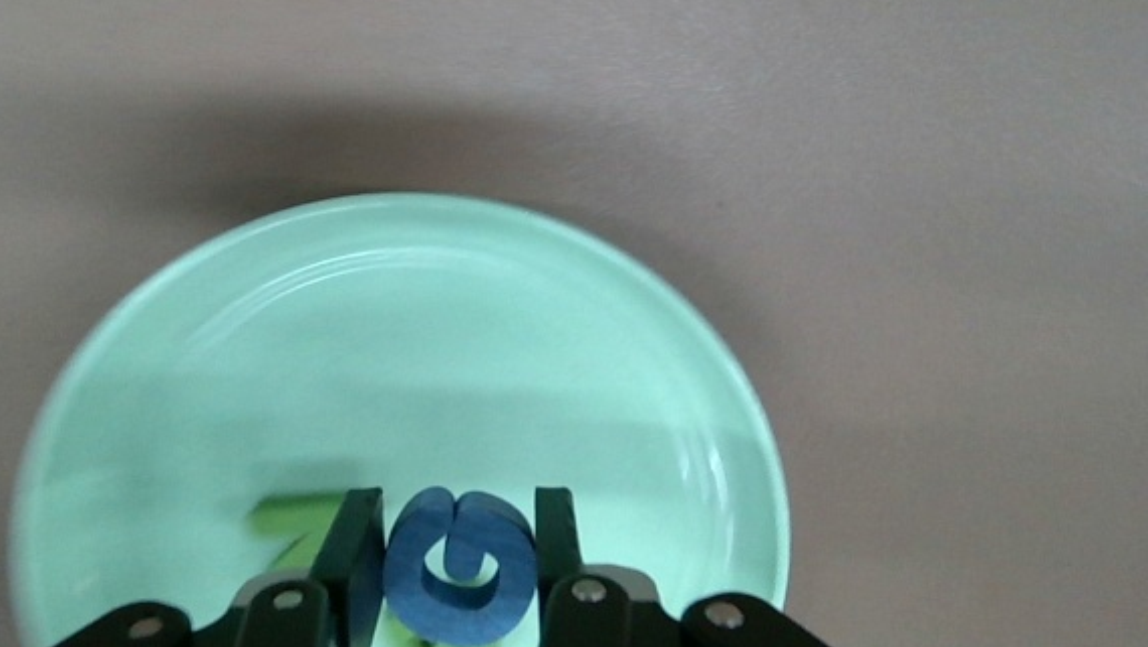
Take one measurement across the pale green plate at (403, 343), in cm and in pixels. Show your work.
True size ≈ 17.7 cm
Edge pixels: (34, 432), (752, 391)
Size in the image = √((752 − 34)² + (432 − 391)²) = 719 px
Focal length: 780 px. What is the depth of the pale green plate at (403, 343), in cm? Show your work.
Distance from the camera = focal length × true size ÷ size in the image = 780 × 17.7 ÷ 719 = 19.2 cm
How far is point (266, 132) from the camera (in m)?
0.204
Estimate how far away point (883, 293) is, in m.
0.216
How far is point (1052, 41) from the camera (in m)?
0.205
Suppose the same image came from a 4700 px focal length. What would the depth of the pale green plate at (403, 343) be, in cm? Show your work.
Distance from the camera = focal length × true size ÷ size in the image = 4700 × 17.7 ÷ 719 = 115.7 cm
